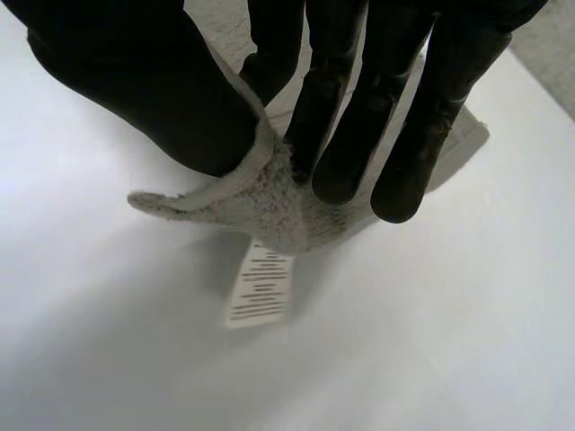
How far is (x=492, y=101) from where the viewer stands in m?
0.45

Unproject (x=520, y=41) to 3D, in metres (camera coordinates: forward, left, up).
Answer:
(0.567, -0.382, 0.277)

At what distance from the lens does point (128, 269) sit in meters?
0.21

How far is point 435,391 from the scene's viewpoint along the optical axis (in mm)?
248

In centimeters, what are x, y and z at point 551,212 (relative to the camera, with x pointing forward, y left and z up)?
(39.7, -30.2, 0.0)

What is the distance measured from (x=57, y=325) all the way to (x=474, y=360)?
285mm

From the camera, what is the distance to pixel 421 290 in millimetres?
281

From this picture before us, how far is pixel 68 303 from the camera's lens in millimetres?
197

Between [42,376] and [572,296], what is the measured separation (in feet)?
1.43

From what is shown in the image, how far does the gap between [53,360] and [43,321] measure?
2.2 cm

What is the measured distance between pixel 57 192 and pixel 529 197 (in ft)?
1.48

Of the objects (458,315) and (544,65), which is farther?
(544,65)

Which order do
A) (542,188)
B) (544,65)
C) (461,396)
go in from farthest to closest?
(544,65) → (542,188) → (461,396)

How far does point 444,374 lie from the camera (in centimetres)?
25.5

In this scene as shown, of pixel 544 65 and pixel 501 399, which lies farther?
pixel 544 65

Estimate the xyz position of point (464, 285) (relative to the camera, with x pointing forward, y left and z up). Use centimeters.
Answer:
(29.9, -15.4, -6.2)

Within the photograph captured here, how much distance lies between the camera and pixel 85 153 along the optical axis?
23.7 centimetres

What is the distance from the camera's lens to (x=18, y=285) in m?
0.19

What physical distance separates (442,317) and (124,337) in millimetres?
228

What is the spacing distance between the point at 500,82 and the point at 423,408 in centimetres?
45.8

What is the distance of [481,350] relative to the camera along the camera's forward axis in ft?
0.90

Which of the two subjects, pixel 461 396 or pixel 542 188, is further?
pixel 542 188

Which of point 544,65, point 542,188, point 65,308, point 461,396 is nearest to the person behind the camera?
point 65,308
